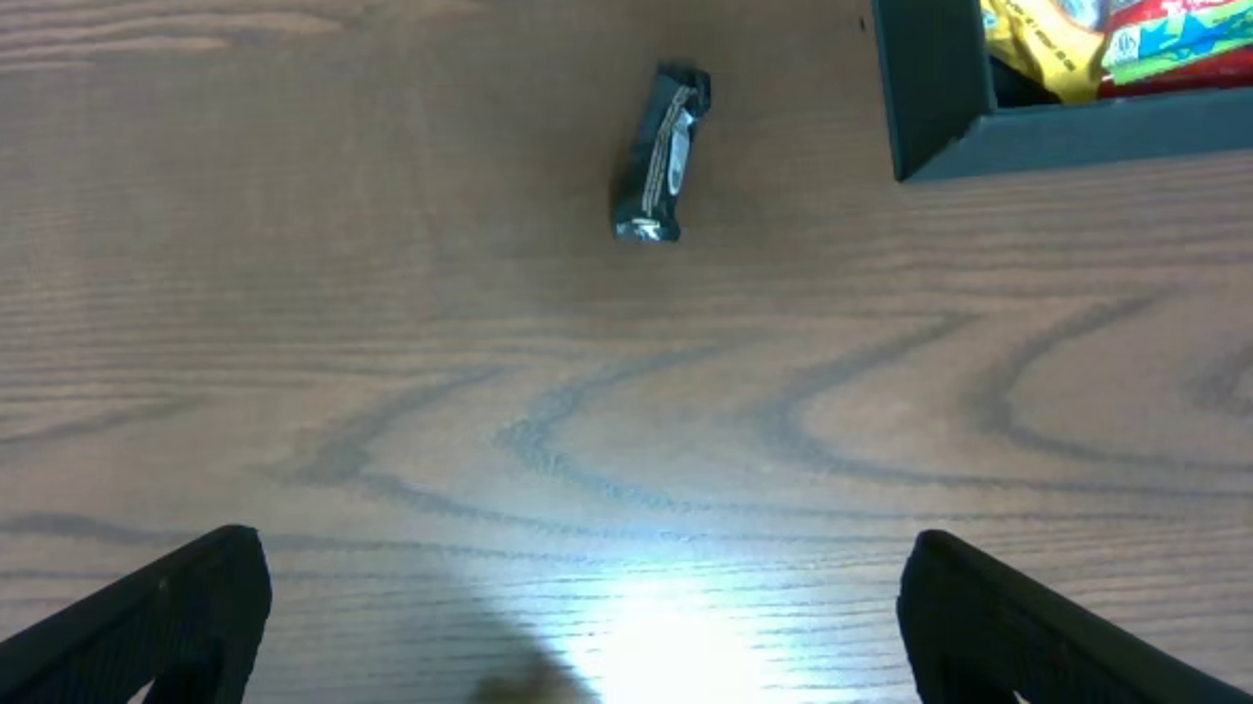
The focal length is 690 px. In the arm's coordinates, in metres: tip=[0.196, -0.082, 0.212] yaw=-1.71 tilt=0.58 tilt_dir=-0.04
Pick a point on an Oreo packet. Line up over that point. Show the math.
Oreo packet: at (679, 101)
Going straight down, the gripper lands at: (606, 453)
Offset right in the image ≈ 0.032 m
Offset up in the image ≈ 0.156 m
Image right, in the arm's axes = (cos(yaw), sin(yaw)) = (cos(-1.71), sin(-1.71)) = (-0.139, -0.990)
Image up, in the arm's axes = (-sin(yaw), cos(yaw)) = (0.990, -0.139)
Move = offset right × image right + offset up × image up = 0.032 × (-0.139, -0.990) + 0.156 × (0.990, -0.139) = (0.150, -0.053) m
Goal = tip + move = (0.196, -0.082) + (0.150, -0.053) = (0.346, -0.135) m
Distance to move = √(0.150² + (-0.053)²) = 0.159 m
Lined up before moving (within 0.02 m)? 0.159 ≥ 0.02, so no
